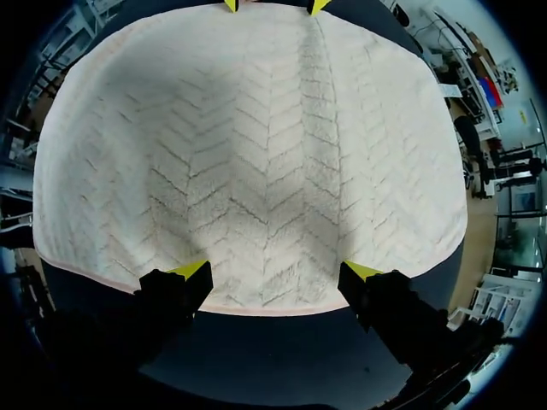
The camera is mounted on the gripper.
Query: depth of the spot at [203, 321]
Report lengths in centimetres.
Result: Estimated at 11.0 centimetres.
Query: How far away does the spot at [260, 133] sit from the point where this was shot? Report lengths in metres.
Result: The spot at [260, 133] sits about 0.121 metres away.
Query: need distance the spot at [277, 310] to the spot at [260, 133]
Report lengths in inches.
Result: Roughly 5.1 inches.
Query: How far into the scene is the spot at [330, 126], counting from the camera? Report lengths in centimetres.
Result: It's about 12.8 centimetres away.
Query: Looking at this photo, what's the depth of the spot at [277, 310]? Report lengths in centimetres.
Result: It's roughly 11.7 centimetres from the lens.
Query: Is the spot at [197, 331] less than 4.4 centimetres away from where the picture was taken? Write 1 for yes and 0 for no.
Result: 0
